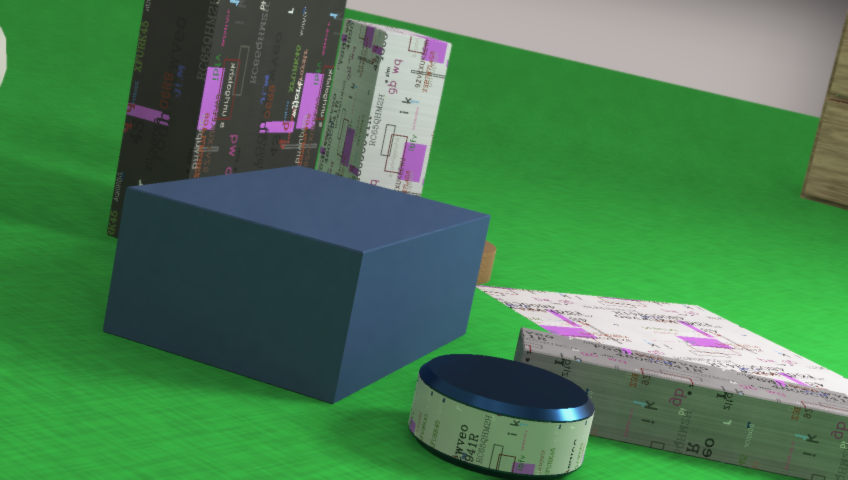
Determine the additional camera distance of the surface at (186, 112) over the surface at (120, 233). Use centimeters.
=> 19.4 cm
What is the distance between the surface at (697, 416) and the surface at (120, 233), measured point to point (centimeters)?
=> 31.1 cm
Next: depth of the box at (700, 407) minus depth of the can at (500, 417). Use centimeters.
=> 9.4 cm
